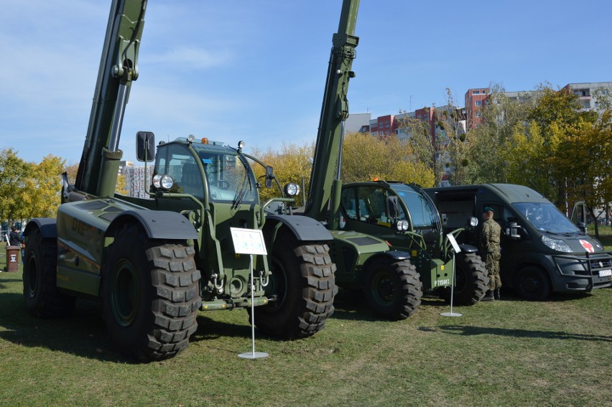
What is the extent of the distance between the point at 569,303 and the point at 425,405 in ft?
24.4

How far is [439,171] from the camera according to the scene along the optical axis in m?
43.6

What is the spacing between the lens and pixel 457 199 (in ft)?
45.1

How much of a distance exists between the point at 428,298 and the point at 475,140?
2999 cm

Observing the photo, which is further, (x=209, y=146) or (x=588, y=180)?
(x=588, y=180)

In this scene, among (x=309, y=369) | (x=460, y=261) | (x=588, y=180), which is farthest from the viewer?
(x=588, y=180)

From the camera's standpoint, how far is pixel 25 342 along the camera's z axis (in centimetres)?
694

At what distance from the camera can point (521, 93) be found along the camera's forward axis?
156 ft

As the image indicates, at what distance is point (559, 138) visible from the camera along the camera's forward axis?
109 feet

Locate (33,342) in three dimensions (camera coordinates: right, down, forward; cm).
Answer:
(-338, 173, 697)

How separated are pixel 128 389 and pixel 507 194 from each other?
984 centimetres

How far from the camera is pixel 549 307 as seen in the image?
34.7 feet

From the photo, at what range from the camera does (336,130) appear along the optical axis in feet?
38.8

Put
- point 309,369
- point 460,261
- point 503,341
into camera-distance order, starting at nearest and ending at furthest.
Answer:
point 309,369 < point 503,341 < point 460,261

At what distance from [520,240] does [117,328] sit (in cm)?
885

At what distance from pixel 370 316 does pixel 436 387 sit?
4499 millimetres

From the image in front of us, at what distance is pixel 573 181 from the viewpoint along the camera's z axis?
31.1 metres

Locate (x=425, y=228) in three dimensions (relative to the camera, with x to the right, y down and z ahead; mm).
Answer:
(2319, 487, 10891)

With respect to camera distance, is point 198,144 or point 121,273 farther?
point 198,144

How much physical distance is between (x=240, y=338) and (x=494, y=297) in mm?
6534

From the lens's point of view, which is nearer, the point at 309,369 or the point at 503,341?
the point at 309,369

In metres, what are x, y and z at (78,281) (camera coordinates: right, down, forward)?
(-3.01, 1.04, 7.44)

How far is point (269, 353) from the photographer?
21.9 feet
